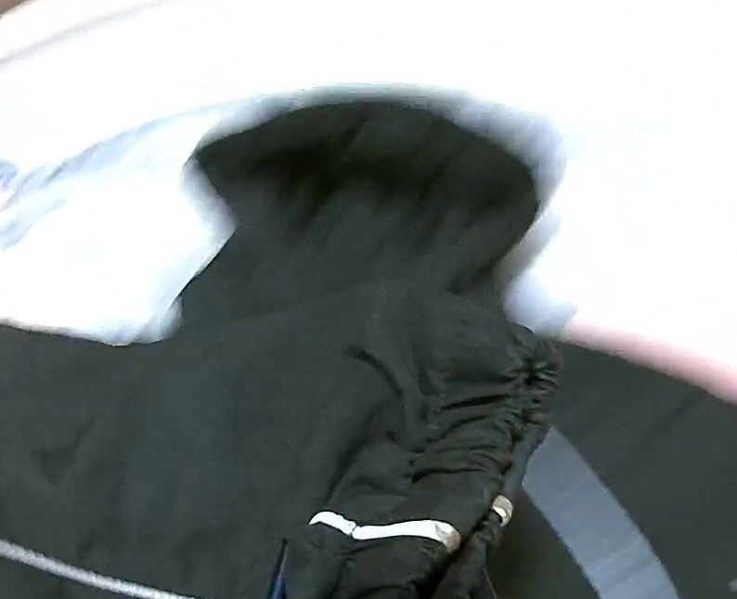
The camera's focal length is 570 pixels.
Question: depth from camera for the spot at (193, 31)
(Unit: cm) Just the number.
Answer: 76.7

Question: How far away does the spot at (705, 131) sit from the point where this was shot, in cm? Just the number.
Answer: 56.6

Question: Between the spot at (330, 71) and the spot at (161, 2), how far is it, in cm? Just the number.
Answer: 28.0

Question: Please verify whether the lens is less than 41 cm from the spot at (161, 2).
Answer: no

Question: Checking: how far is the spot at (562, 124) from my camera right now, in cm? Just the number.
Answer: 60.7

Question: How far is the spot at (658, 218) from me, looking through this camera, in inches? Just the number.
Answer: 17.6

